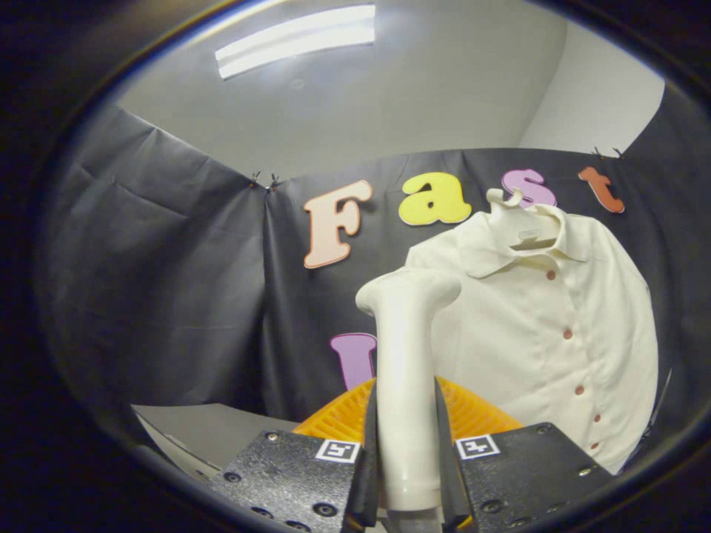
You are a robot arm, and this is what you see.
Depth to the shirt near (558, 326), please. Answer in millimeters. 225 mm
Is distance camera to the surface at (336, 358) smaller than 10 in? no
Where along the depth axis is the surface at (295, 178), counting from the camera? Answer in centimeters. 102.4 cm
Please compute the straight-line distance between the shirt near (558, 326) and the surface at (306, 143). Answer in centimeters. 241.5 cm
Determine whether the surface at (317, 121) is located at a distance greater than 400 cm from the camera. no
